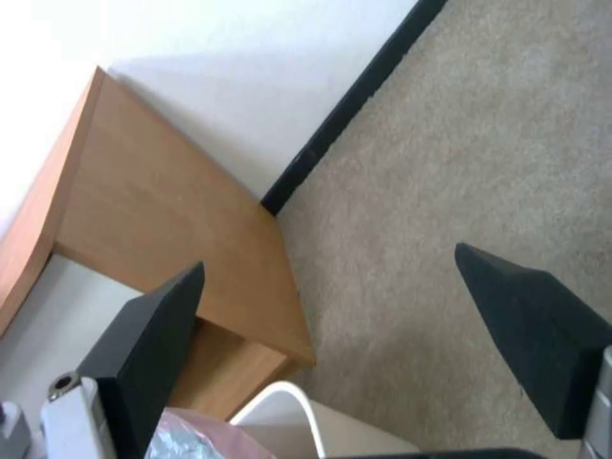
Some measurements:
Seen from the camera, point (306, 97) lies at a depth of 665 mm.
Between point (216, 104) and point (35, 365), the one lying at greater depth is point (216, 104).
From the lens, point (510, 53) is about 528 mm away.
The camera sees point (482, 241) at a depth of 459 mm.
Subtracting the depth of point (101, 118) from that of point (370, 325) gives 95 mm.
Point (482, 241) and point (35, 365) sit about 602 mm from each other.
